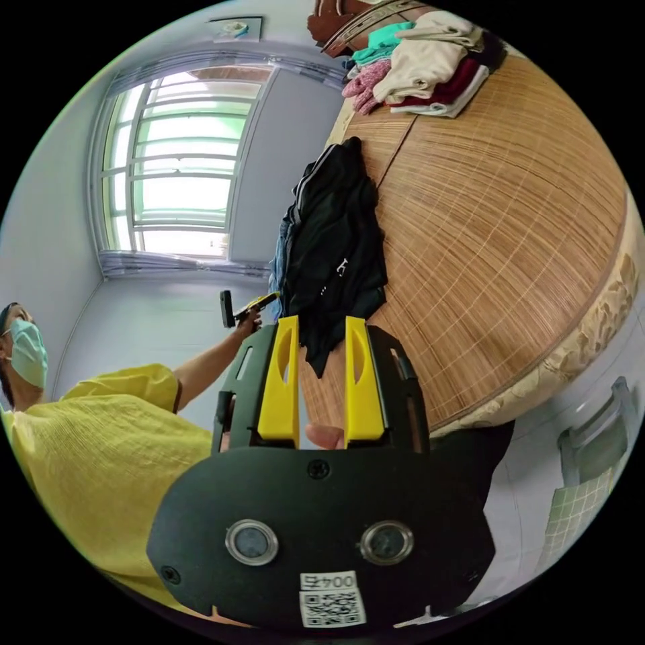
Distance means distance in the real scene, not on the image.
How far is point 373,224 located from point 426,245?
0.304 meters

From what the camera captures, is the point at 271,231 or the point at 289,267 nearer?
the point at 289,267

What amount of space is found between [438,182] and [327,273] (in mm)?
613

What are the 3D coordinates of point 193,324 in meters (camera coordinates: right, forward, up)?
(-1.910, 2.403, 0.037)

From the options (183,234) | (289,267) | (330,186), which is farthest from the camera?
(183,234)

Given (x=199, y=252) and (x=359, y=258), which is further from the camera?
(x=199, y=252)

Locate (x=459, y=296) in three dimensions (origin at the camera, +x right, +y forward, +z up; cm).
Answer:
(37.9, 42.7, 8.4)

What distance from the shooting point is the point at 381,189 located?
0.698m

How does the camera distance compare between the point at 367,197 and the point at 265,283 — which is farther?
the point at 265,283

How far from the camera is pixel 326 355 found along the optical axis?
3.745 ft

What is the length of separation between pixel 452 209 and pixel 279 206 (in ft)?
9.029

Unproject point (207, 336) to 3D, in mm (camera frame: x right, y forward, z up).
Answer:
(-1633, 2368, -137)

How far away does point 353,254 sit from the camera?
768mm

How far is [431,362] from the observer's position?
0.497 m

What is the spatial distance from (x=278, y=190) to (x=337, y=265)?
2360 millimetres

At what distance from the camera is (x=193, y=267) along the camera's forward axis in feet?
9.341

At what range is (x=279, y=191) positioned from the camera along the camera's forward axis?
7.521ft

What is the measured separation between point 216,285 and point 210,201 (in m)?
1.497

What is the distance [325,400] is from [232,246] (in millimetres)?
2981

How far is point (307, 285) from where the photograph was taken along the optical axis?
998 mm

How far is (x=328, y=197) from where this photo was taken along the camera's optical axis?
2.552ft

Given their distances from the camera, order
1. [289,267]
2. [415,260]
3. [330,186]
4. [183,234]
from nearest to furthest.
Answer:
[415,260]
[330,186]
[289,267]
[183,234]

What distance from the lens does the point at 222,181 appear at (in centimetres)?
208.7
